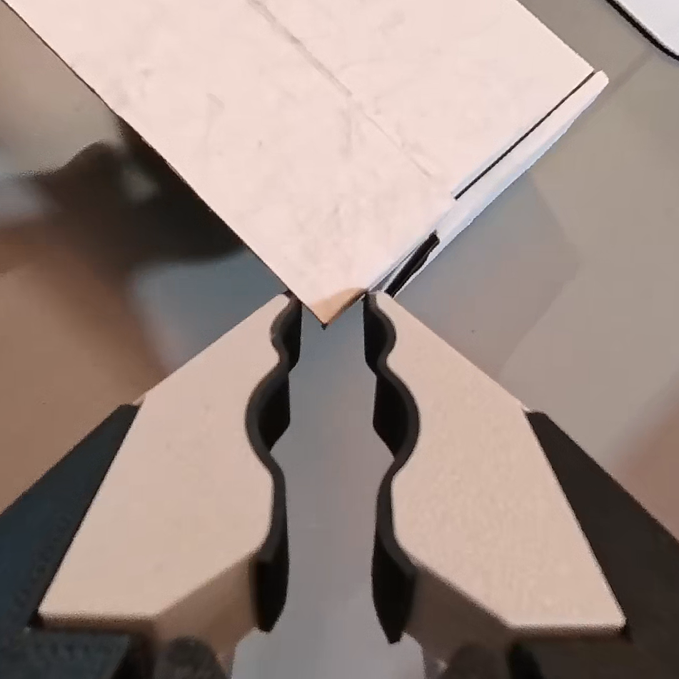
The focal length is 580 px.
Tell me how far into the scene the spot at (321, 188) sits, measured from the camera. Give it in cm. Just the number.
Answer:
14.1
Range to the spot at (602, 220) (cm)? Just the number.
Answer:
25.4
closer to camera: the spot at (238, 592) or the spot at (425, 340)?
Answer:
spot at (238, 592)
How far is the spot at (417, 498) from me, looking through this camera (cm)? Just the number.
Answer:
7.8
